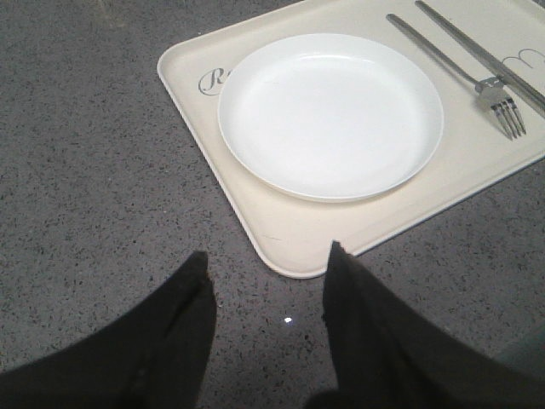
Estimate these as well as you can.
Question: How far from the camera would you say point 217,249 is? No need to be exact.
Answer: 30 centimeters

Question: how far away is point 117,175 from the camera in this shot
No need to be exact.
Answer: 34 centimeters

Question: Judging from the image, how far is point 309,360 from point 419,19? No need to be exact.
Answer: 35 centimeters

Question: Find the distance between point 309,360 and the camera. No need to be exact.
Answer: 25 centimeters

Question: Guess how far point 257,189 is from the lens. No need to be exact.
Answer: 32 centimeters

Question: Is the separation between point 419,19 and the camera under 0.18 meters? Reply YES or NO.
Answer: NO

